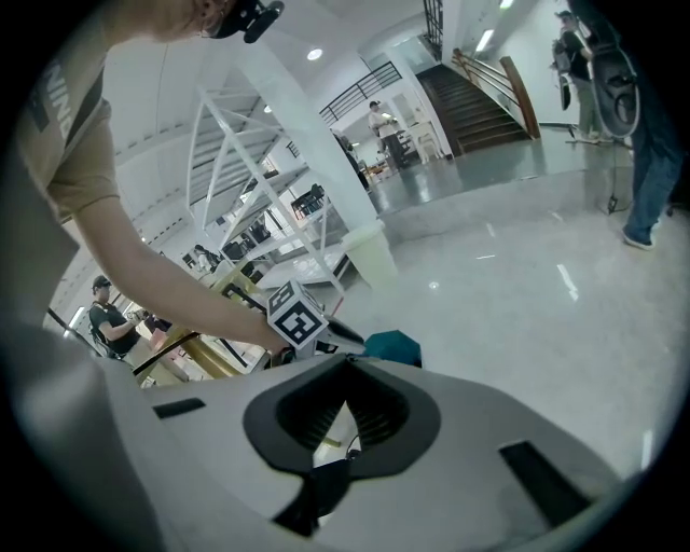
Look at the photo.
| the bin at x=395, y=345 ↔ the surface at x=411, y=283 distance | 604 mm. |
